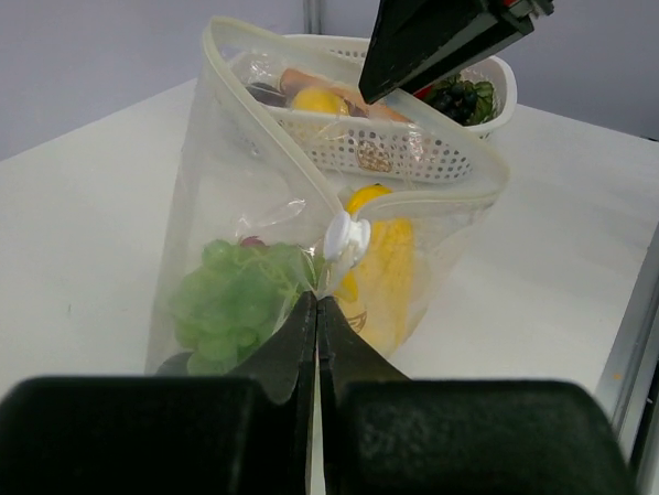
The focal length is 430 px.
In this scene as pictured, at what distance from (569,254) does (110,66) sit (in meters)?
0.65

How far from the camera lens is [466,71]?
1.946 feet

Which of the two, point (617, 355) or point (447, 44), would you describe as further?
point (617, 355)

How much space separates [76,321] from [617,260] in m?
0.51

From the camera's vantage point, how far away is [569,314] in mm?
370

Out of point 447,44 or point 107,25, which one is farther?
point 107,25

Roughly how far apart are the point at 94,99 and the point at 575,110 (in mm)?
743

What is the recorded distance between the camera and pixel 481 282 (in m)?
0.40

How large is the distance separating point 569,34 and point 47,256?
751mm

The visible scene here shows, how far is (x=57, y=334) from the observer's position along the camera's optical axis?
359mm

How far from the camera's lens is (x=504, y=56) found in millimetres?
711

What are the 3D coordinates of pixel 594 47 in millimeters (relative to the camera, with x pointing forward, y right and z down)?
(630, 390, -293)

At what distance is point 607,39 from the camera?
0.61 metres

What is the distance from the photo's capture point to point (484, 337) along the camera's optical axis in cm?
35.3

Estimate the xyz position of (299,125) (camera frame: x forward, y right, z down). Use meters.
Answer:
(0.472, -0.033, -0.134)

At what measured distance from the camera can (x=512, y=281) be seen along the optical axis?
397 mm

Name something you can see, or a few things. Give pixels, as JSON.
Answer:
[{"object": "zipper", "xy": [419, 198]}]

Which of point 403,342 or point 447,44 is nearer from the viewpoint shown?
point 447,44
